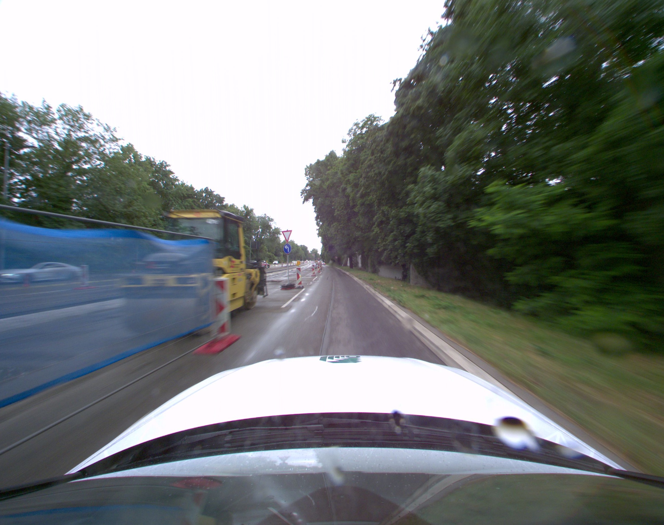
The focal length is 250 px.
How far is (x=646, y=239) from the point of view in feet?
13.4

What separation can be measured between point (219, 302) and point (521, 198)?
7.80 metres

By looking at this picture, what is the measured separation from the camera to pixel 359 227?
3754 centimetres

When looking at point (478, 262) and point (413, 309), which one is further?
point (478, 262)

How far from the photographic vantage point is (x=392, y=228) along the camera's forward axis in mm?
15341

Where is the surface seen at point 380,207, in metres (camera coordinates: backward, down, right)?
(-17.47, -3.73, 3.10)

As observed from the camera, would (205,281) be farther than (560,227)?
No

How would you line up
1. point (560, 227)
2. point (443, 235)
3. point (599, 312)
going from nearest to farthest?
point (599, 312) → point (560, 227) → point (443, 235)

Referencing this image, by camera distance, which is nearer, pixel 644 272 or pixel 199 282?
pixel 199 282

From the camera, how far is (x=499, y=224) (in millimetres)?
5788

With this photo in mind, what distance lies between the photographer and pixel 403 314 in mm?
6560

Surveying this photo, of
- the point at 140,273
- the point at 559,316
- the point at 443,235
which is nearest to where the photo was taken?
the point at 140,273

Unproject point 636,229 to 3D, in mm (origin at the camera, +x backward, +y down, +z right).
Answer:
(-4030, -498, 4860)

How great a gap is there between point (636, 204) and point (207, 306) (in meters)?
8.76

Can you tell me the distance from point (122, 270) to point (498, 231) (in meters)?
6.79

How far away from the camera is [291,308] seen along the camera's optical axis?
8.42m

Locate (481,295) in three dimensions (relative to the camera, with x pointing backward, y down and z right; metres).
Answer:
(-13.58, 1.88, 7.95)

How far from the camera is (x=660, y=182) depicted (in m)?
3.58

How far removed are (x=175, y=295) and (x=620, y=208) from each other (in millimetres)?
9265

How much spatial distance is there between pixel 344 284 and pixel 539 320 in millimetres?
11467

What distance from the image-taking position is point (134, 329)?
3128 millimetres

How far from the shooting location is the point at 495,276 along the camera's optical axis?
1080cm

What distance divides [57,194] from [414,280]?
3105 cm
